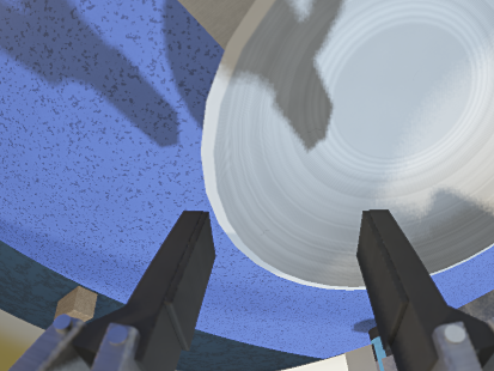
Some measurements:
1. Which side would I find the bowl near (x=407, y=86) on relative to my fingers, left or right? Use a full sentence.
To line up with the bowl near (x=407, y=86), the gripper must shift right.
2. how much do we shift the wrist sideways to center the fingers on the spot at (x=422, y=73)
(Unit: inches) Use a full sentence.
Compared with the fingertips, the spot at (x=422, y=73) sits off to the side by 2.2 inches right.
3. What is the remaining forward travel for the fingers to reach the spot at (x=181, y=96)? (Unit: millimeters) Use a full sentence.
The approach-axis offset between the TCP and the spot at (x=181, y=96) is 27 millimeters.
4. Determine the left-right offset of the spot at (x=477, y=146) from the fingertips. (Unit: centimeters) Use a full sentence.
I need to move sideways to line up with the spot at (x=477, y=146), and the move is 9.6 centimeters right.
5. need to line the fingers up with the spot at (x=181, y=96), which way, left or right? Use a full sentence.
To bring the tool in line with the spot at (x=181, y=96), nudge it left.
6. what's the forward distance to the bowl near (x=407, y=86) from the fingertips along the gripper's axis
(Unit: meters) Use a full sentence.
The bowl near (x=407, y=86) lies ahead of the gripper tips, along the gripper axis, by 0.031 meters.
